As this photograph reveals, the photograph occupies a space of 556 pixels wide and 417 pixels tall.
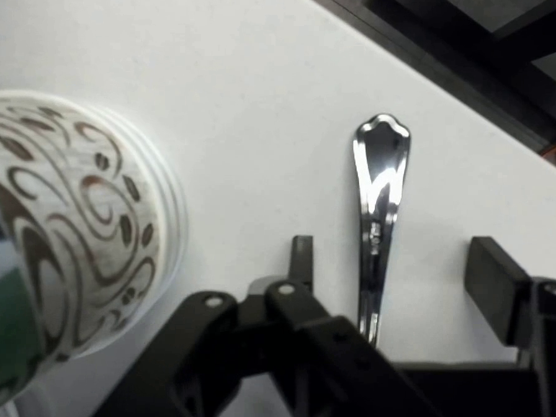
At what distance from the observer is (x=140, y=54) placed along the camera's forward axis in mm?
165

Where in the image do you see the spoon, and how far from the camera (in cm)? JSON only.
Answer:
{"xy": [378, 221], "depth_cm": 16.6}

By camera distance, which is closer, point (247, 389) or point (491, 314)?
point (491, 314)

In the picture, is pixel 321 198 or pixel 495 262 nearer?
pixel 495 262

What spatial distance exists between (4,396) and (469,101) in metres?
1.04

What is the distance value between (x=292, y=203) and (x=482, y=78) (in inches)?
37.73

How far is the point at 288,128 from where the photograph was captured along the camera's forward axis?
0.543ft

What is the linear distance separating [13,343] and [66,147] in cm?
5.2

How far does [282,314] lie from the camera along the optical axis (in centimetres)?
11.2

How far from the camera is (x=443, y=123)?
0.16 meters

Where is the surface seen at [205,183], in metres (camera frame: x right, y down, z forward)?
(-0.027, -0.009, 0.170)

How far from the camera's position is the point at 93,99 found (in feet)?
0.55

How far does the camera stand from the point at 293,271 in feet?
0.45

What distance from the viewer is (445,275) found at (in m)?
0.17

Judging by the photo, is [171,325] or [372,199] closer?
[171,325]

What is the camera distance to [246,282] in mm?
175

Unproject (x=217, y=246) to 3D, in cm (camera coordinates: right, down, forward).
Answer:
(-2.3, 1.4, 17.3)

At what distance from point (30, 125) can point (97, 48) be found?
58 mm
